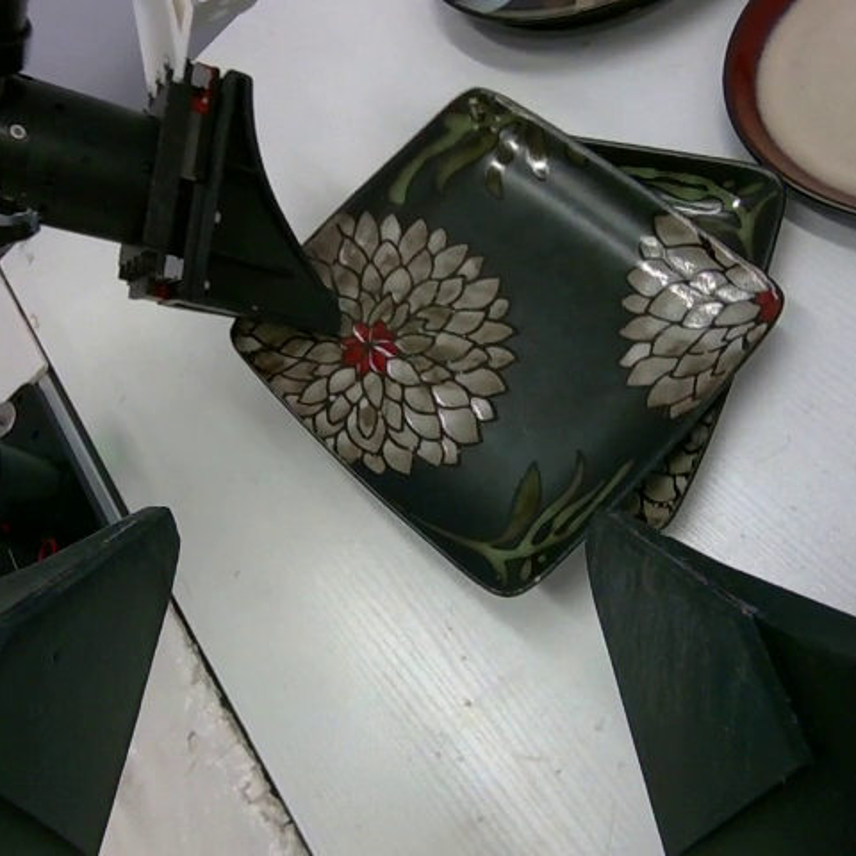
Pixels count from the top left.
<question>What's the approach distance from the fingertips to the black floral square plate at column 548, row 325?</question>
<answer>About 0.175 meters, forward only.</answer>
<question>What lateral correction lines the TCP up with the black floral square plate at column 548, row 325?</question>
<answer>Close to 0.080 meters to the right.</answer>
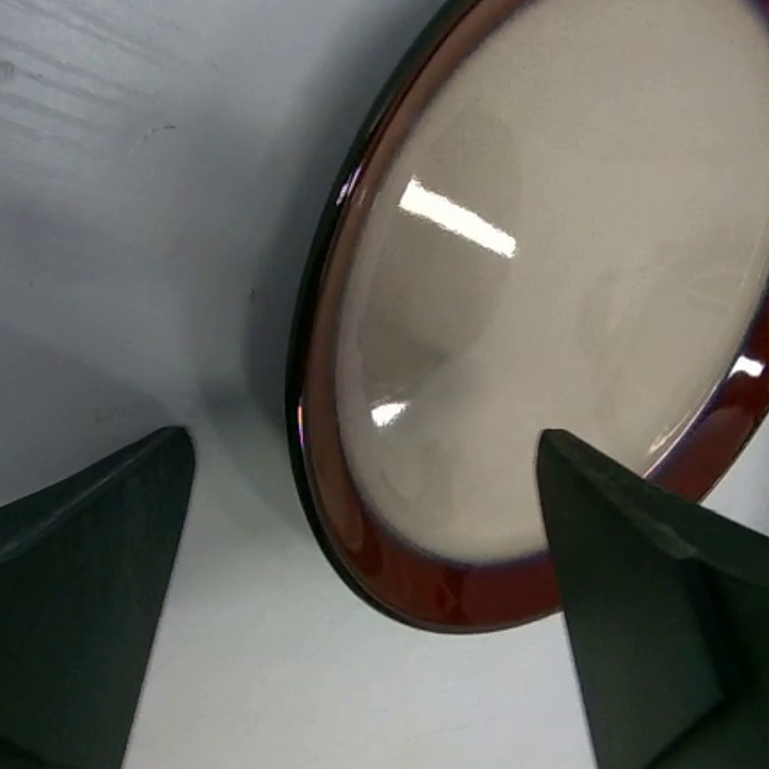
<question>What's the approach distance from the fingertips to the plate at column 588, row 212?</question>
<answer>About 0.061 meters, forward only.</answer>
<question>What lateral correction lines the TCP up with the plate at column 588, row 212?</question>
<answer>Close to 0.056 meters to the right.</answer>
